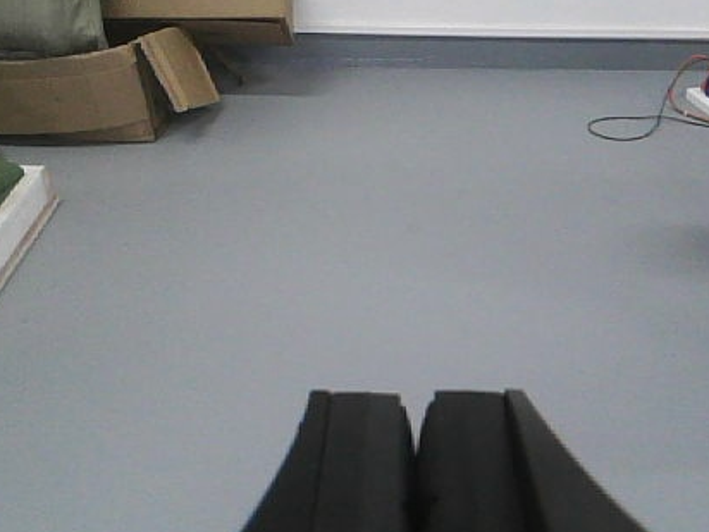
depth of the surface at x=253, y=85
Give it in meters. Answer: 2.61
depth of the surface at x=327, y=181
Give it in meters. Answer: 2.09
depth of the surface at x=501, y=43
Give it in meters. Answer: 2.65
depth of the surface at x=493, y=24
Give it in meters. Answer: 2.62
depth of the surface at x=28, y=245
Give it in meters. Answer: 1.87
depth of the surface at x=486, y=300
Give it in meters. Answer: 1.68
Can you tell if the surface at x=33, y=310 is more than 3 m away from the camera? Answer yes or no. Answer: No
